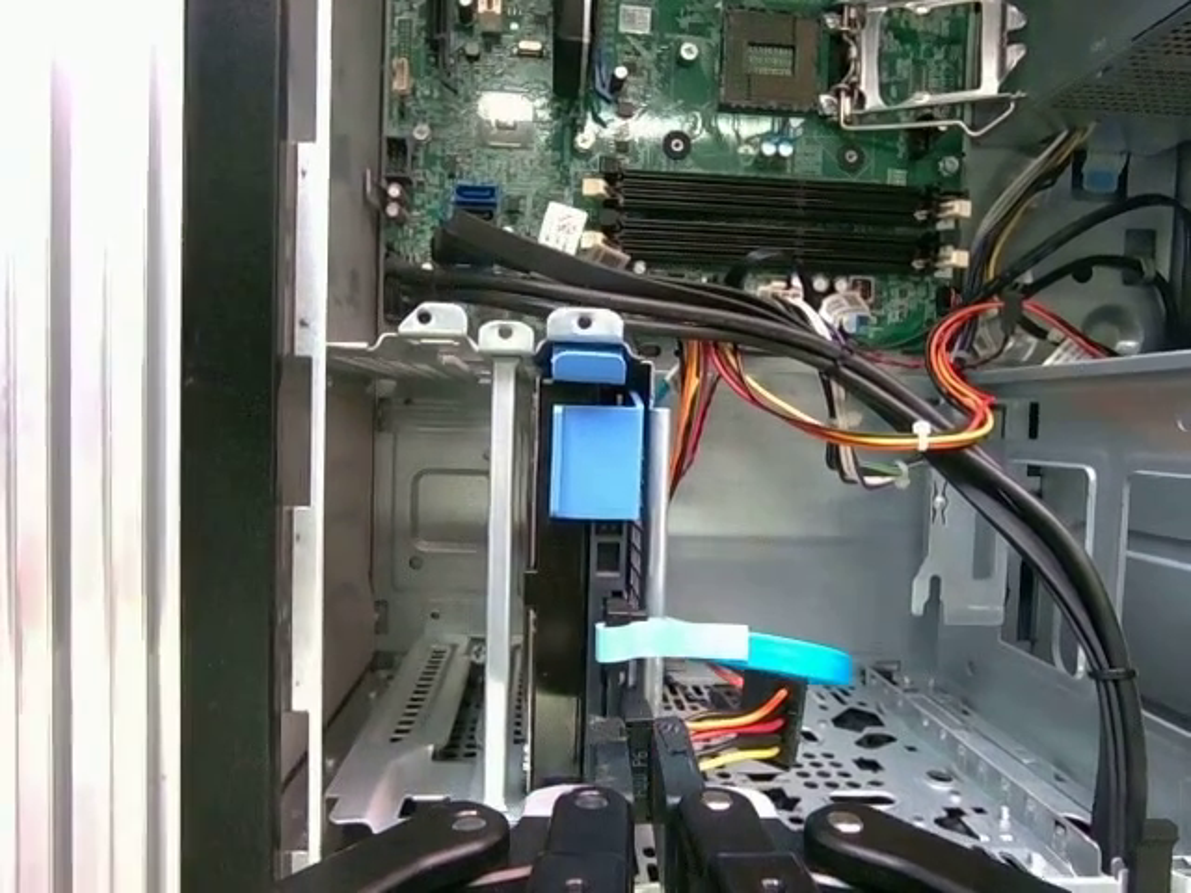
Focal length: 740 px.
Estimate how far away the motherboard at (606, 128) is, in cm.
30.5
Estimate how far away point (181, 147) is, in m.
0.145
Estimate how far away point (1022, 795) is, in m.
0.217
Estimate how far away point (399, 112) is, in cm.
29.7
